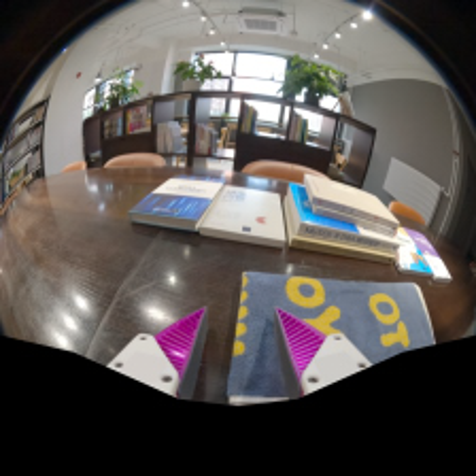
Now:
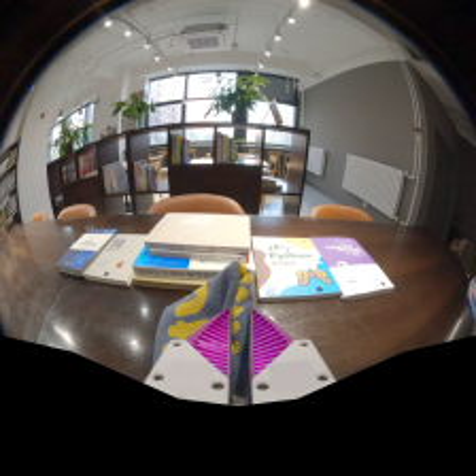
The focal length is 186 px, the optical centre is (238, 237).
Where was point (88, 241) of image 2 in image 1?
[184, 186]
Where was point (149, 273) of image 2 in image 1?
[319, 233]
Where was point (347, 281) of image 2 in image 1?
[433, 266]
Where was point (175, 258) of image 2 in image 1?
[341, 221]
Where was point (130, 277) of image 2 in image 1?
[289, 236]
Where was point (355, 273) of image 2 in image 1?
[434, 262]
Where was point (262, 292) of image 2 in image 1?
[401, 264]
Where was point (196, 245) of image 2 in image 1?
[365, 211]
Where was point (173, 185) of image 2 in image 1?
[238, 154]
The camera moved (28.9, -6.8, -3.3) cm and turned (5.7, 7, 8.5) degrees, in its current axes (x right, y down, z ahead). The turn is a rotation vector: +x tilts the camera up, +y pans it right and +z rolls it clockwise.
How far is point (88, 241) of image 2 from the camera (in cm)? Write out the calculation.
Same point in image 1: (184, 186)
Lens distortion: too large to triangulate
Depth ≈ 45.0 cm
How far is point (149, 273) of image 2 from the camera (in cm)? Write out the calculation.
Same point in image 1: (319, 233)
Lens distortion: too large to triangulate
Depth ≈ 35.3 cm
